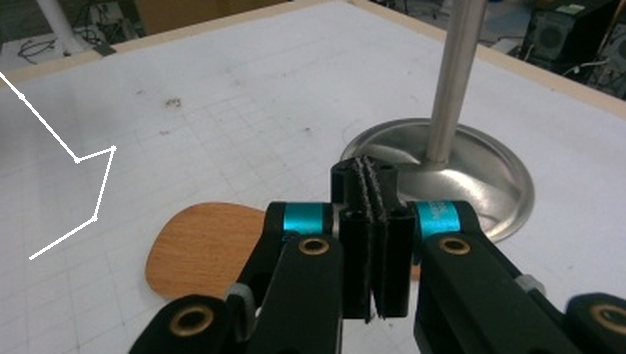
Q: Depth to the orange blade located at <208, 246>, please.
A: Approx. 23.5 centimetres.
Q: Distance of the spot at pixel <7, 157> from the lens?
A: Approx. 33.7 centimetres.
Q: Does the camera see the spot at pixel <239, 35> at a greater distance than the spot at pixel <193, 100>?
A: Yes.
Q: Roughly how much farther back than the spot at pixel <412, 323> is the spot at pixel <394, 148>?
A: Approx. 10.6 centimetres.
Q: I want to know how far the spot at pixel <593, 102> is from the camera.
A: Approx. 34.7 centimetres.
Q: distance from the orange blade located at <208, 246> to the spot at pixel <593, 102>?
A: Approx. 38.3 centimetres.
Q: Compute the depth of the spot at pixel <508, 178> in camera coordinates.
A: Approx. 26.7 centimetres.
